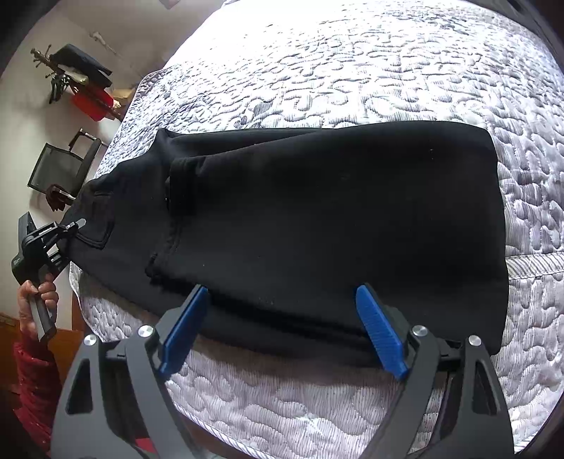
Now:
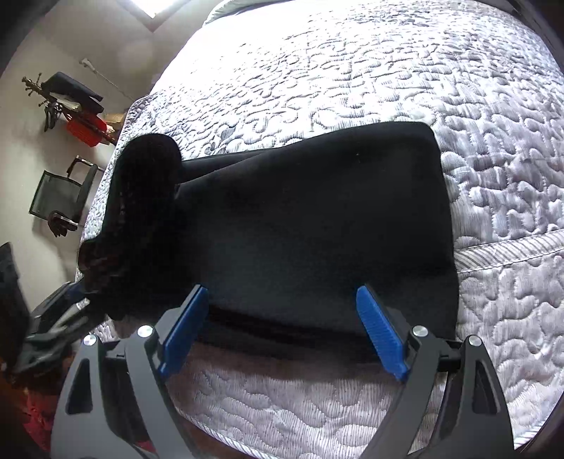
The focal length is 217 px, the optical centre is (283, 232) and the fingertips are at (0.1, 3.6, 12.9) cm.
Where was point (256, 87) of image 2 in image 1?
[294, 65]
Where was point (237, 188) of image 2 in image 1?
[275, 166]
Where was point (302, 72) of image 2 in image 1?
[348, 57]
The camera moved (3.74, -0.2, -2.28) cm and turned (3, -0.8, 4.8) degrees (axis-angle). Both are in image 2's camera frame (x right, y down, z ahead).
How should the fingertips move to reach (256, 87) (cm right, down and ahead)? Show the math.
In image 1: (294, 65)
Lens distortion: too large to triangulate
Depth by eye ~ 24.8 cm
Right of the camera ~ -3.7 cm
Down from the camera ~ -19.8 cm
From the fingertips = (right, down, depth) - fingertips = (-3.7, -19.8, 24.8) - (0.1, 3.6, 12.9) = (-3.8, -23.4, 11.9) cm
Between the fingers? no
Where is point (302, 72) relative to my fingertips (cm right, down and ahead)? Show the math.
In image 1: (348, 57)
Lens distortion: too large to triangulate
Depth by eye ~ 21.7 cm
Right of the camera ~ 2.4 cm
Down from the camera ~ -19.9 cm
From the fingertips = (right, down, depth) - fingertips = (2.4, -19.9, 21.7) - (0.1, 3.6, 12.9) = (2.3, -23.5, 8.8) cm
Between the fingers? no
